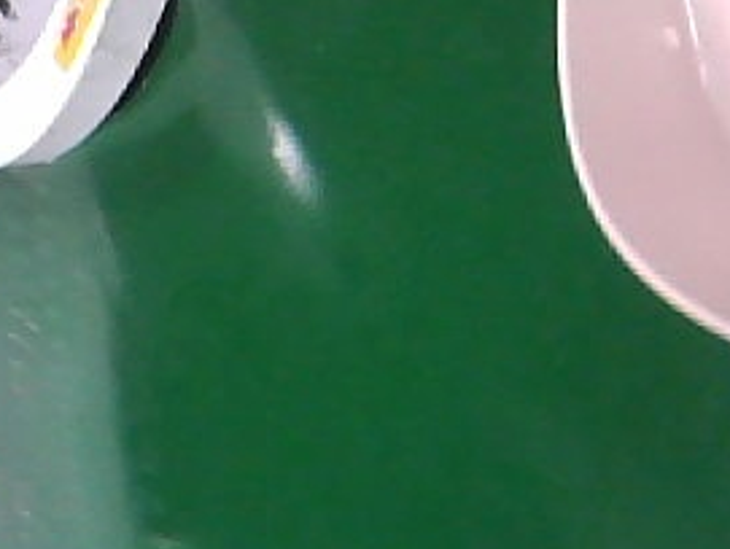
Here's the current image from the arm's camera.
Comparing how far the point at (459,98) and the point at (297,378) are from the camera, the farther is the point at (297,378).
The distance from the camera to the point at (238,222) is 24 in.
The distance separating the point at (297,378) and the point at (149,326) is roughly 5 in.
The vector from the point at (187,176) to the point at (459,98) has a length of 8 in.
